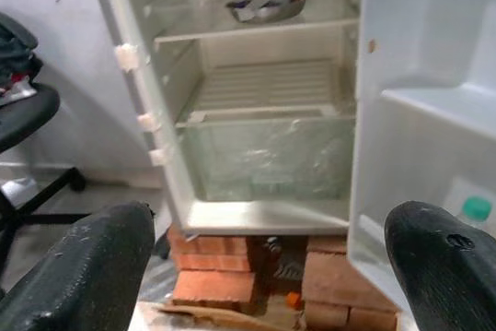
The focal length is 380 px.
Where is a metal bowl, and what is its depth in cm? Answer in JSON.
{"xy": [265, 5], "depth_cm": 66.6}
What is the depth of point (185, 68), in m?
0.855
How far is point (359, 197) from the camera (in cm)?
60.5
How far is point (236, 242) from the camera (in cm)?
92.7
